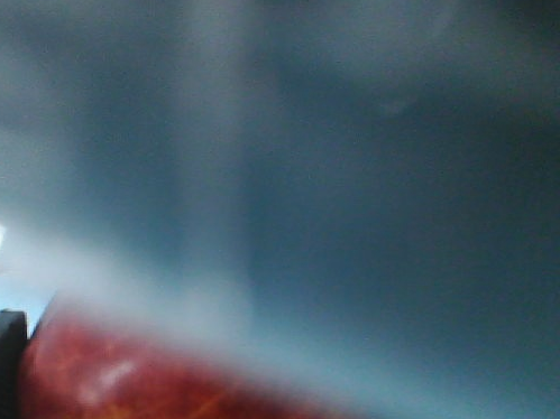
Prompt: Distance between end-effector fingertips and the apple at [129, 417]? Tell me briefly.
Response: Close to 4.2 cm.

